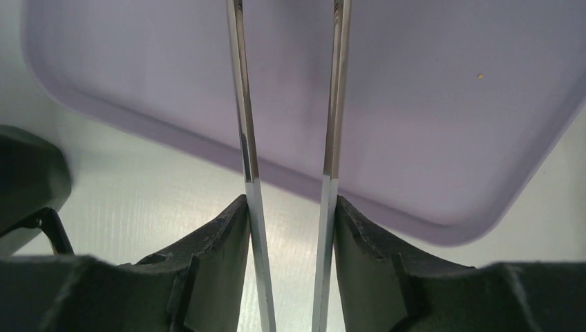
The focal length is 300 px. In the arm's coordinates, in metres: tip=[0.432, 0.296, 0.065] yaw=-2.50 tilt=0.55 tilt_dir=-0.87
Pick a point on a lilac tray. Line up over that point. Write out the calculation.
Lilac tray: at (466, 89)
Spot straight below the gripper: (295, 166)
Offset right in the image ≈ 0.101 m
Offset up in the image ≈ 0.050 m
Image right, in the arm's axes = (cos(yaw), sin(yaw)) = (cos(-2.50), sin(-2.50)) = (-0.801, -0.598)
Image up, in the arm's axes = (-sin(yaw), cos(yaw)) = (0.598, -0.801)
Move = offset right * image right + offset up * image up = 0.101 * (-0.801, -0.598) + 0.050 * (0.598, -0.801) = (-0.051, -0.100) m
Target = tip + move = (0.432, 0.296) + (-0.051, -0.100) = (0.381, 0.196) m
Distance to move = sqrt((-0.051)^2 + (-0.100)^2) = 0.112 m
Lined up already (within 0.02 m)? 0.112 >= 0.02, so no
